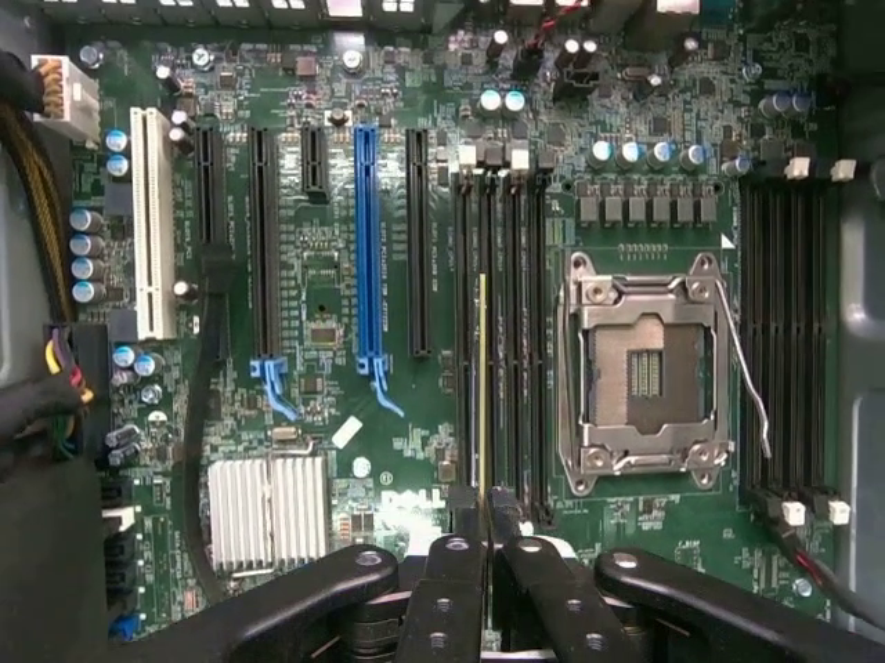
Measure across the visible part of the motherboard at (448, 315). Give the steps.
Actual size: about 30.7 cm
Opposite edges: (108, 325), (835, 304)
Apparent size = sqrt((835 - 108)^2 + (325 - 304)^2) = 727 px
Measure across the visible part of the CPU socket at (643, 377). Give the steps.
Actual size: about 8.3 cm
Opposite edges: (643, 276), (643, 473)
Apparent size = 473 - 276 = 197 px
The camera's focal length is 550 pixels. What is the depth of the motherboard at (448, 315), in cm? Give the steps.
Depth = focal length * actual size / apparent size = 550 * 30.7 / 727 = 23.2 cm
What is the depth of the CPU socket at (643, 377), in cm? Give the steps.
Depth = focal length * actual size / apparent size = 550 * 8.3 / 197 = 23.2 cm
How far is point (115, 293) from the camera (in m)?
0.213
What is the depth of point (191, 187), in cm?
21.5
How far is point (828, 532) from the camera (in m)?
0.245
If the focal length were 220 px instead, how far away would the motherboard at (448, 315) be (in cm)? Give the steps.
Depth = focal length * actual size / apparent size = 220 * 30.7 / 727 = 9.3 cm
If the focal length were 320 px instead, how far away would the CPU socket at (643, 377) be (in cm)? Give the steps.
Depth = focal length * actual size / apparent size = 320 * 8.3 / 197 = 13.5 cm
